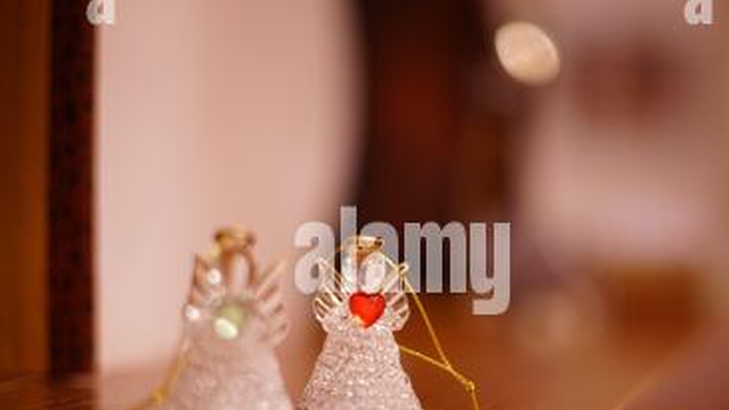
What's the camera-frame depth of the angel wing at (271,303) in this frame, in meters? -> 0.397 m
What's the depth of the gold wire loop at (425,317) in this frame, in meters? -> 0.411 m
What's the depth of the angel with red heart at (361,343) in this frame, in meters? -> 0.421 m
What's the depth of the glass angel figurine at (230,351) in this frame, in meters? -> 0.390 m
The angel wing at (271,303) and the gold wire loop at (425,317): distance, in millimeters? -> 43 mm
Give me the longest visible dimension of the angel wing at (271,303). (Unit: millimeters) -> 19 mm
